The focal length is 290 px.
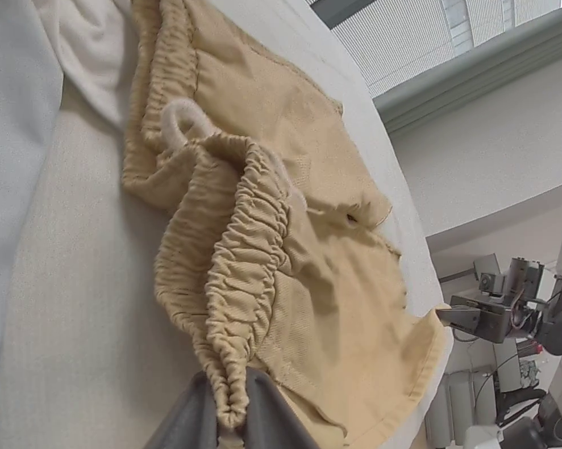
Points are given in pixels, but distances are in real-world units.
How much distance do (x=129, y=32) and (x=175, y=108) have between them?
0.066 metres

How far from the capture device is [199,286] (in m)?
0.097

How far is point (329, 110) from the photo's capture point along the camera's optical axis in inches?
17.49

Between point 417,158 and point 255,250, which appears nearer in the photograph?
point 255,250

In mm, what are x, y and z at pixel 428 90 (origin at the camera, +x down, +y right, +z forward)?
(-811, 938, 1671)

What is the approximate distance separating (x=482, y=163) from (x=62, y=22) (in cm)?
217.8

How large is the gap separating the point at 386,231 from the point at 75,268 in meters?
0.480

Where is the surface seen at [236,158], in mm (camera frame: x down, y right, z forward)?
(-25, -16, 107)

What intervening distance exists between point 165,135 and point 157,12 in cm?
8.7

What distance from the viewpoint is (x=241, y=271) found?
92 mm

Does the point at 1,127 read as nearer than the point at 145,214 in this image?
Yes

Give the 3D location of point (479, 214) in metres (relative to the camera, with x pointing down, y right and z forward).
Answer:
(-0.059, 1.278, 1.739)

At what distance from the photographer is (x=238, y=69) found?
0.611 ft

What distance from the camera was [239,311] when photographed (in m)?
0.089

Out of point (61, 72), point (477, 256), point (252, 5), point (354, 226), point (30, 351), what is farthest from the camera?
point (477, 256)

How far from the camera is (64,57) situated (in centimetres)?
9.8

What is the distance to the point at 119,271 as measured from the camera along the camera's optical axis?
0.359 feet

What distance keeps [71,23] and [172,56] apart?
2.20 inches

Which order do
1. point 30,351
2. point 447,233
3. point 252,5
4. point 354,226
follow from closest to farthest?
point 30,351, point 354,226, point 252,5, point 447,233

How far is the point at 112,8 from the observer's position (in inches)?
4.76

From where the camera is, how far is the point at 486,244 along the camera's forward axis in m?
2.183

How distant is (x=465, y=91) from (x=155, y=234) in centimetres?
219.0

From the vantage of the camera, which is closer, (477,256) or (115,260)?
(115,260)
